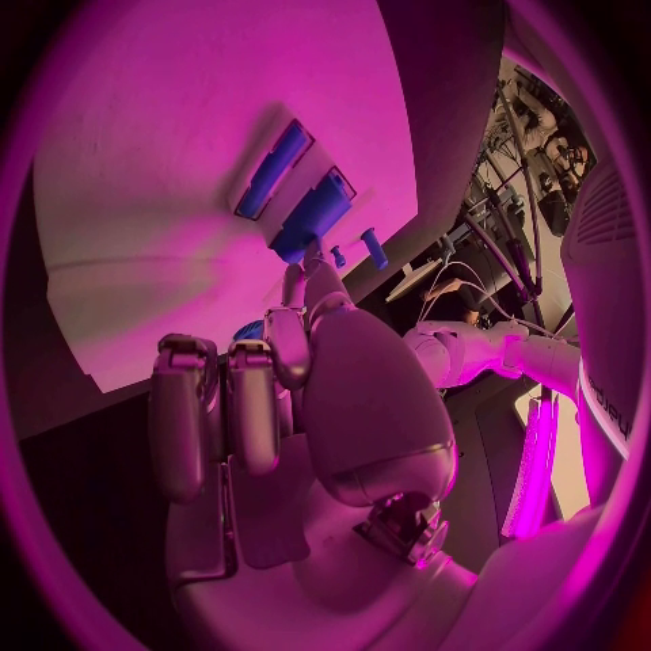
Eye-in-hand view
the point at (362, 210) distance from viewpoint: 17.7 cm.
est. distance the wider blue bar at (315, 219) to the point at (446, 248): 140.2 cm.
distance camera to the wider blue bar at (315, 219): 11.0 cm.
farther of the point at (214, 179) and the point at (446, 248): The point at (446, 248).
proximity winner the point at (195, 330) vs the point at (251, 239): The point at (251, 239).
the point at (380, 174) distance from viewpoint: 14.1 cm.
